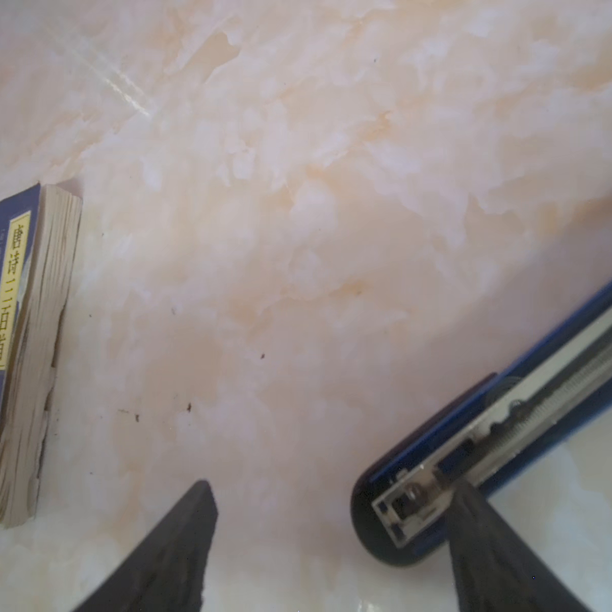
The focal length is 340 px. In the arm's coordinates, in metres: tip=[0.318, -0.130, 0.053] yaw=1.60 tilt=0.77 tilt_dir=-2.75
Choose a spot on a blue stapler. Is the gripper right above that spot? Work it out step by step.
Blue stapler: pixel (499, 430)
Spot straight below the gripper: (363, 470)
Gap right in the picture ≈ 0.049 m
Gap up in the picture ≈ 0.017 m
Picture right, in the arm's axes = (cos(yaw), sin(yaw)) = (cos(1.60), sin(1.60)) = (-0.029, 1.000)
Picture up, in the arm's axes = (-sin(yaw), cos(yaw)) = (-1.000, -0.029)
Move = gap right × picture right + gap up × picture up = 0.049 × (-0.029, 1.000) + 0.017 × (-1.000, -0.029) = (-0.018, 0.049) m
Target = tip + move = (0.318, -0.130) + (-0.018, 0.049) = (0.300, -0.081) m
Length of the move = √((-0.018)² + 0.049²) = 0.052 m
Lined up (within 0.02 m)? 0.052 ≥ 0.02, so no
